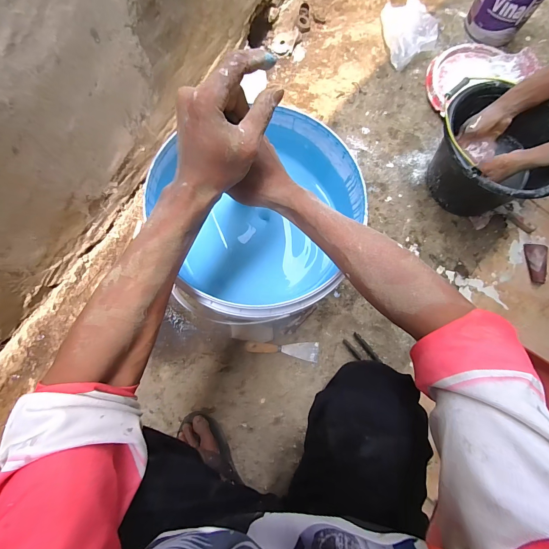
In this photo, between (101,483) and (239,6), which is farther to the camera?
(239,6)

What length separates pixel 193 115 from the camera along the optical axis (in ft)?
0.839

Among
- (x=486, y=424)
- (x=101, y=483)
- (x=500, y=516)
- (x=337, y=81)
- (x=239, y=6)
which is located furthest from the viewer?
(x=337, y=81)

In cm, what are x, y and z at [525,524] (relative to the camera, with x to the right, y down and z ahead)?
(14.7, 14.6, 16.3)

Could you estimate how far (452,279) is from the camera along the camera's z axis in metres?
0.764

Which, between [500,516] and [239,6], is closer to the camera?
[500,516]

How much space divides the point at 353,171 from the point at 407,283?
0.218 m

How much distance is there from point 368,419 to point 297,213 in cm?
23.0

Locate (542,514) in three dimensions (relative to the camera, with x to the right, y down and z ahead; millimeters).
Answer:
(159, 142, 165)

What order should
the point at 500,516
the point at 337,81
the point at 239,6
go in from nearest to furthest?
the point at 500,516
the point at 239,6
the point at 337,81

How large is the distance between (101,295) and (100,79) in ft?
1.625

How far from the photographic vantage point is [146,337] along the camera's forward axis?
0.315 m

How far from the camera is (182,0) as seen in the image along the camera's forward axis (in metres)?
0.641

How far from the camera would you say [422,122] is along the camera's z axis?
0.887m

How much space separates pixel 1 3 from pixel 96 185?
12.35 inches

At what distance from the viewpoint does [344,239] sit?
0.316 metres

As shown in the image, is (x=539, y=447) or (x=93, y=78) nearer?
(x=539, y=447)

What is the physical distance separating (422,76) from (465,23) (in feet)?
0.831

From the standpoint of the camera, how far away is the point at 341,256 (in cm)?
32.4

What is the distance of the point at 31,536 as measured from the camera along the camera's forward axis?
195mm

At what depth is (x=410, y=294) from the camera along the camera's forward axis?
0.281m

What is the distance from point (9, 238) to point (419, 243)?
2.938ft

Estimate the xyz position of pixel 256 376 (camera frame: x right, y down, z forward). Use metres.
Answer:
(-0.041, 0.246, 0.705)
